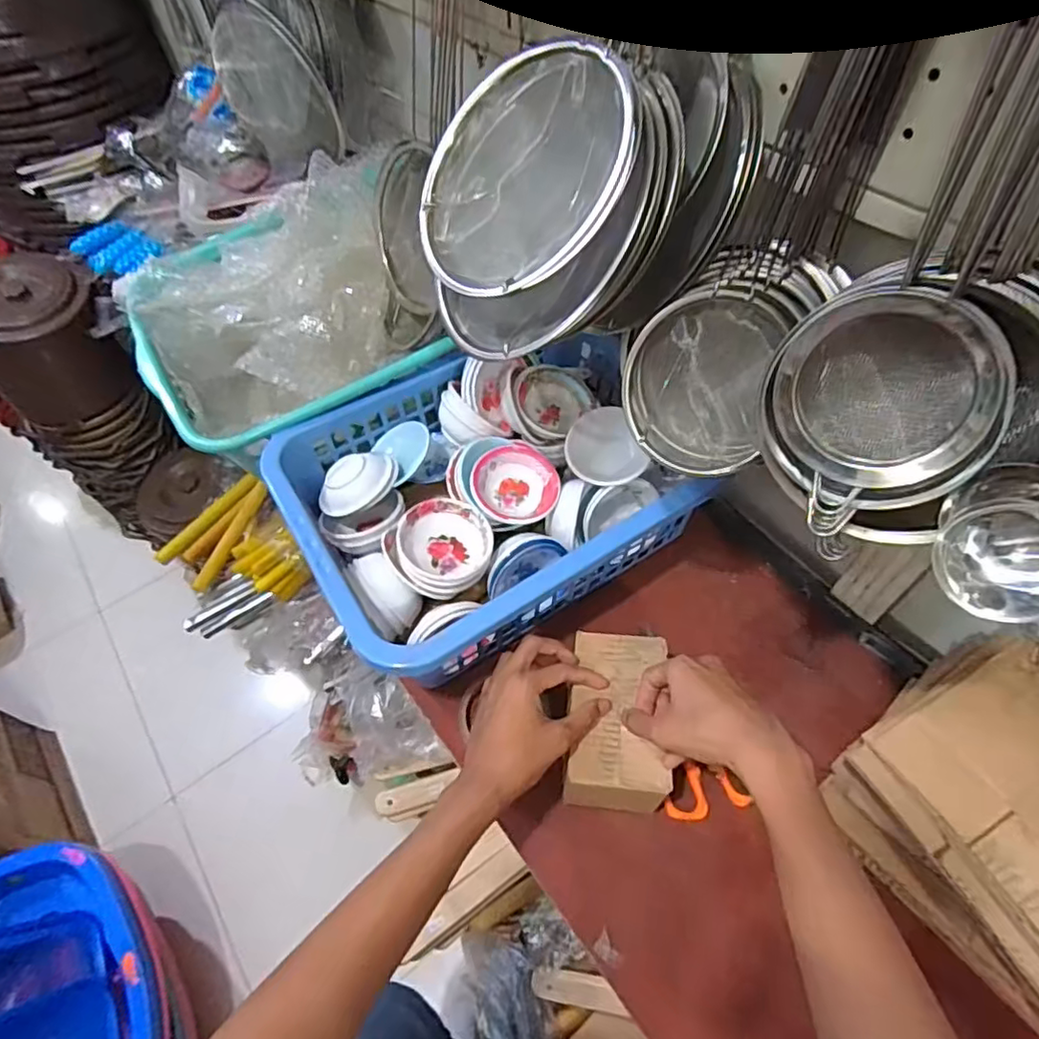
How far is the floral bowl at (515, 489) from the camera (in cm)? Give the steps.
Edges: (469, 483), (561, 484)
Real size ≈ 9.4 cm
Size in the image = √((561 − 469)² + (484 − 483)²) = 92 px
Focal length ≈ 610 px
Distance from the camera = focal length × real size / size in the image = 610 × 9.4 / 92 = 62.3 cm
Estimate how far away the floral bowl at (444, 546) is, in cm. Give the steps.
Edges: (395, 546), (494, 546)
Real size ≈ 9.7 cm
Size in the image = 494 − 395 = 99 px
Distance from the camera = focal length × real size / size in the image = 610 × 9.7 / 99 = 59.8 cm
